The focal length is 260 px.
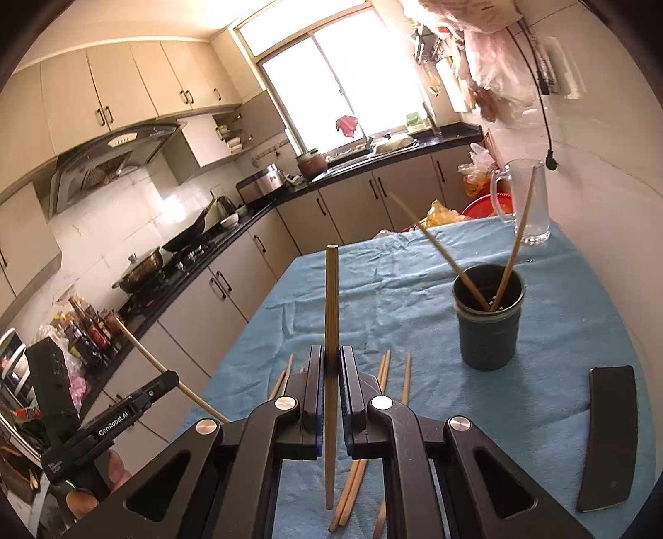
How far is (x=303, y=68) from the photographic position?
5.027 feet

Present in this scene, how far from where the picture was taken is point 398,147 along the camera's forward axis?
4.516 ft

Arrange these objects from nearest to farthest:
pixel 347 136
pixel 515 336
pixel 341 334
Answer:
pixel 515 336, pixel 341 334, pixel 347 136

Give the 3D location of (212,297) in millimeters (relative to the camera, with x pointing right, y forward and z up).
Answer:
(-560, 1171, -52)

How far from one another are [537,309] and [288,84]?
91.82 inches

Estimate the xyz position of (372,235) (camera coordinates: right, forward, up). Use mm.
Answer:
(309, 1643, 336)

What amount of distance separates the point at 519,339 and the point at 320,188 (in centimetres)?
149.8

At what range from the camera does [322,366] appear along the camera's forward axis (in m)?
0.11

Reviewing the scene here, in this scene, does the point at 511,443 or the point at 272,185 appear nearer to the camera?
the point at 511,443

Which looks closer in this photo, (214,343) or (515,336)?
(515,336)

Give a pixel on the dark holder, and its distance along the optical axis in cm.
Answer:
(489, 319), 20.0 cm

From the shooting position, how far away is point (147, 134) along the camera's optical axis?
36.53 inches

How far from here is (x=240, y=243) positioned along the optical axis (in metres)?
1.39

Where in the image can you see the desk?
(551, 332)

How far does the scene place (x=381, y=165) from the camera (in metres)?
1.34

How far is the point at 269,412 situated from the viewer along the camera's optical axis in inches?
2.91

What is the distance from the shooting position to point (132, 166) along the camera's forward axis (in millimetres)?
1198

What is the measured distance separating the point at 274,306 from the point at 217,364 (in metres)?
0.76

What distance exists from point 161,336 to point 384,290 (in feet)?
3.04
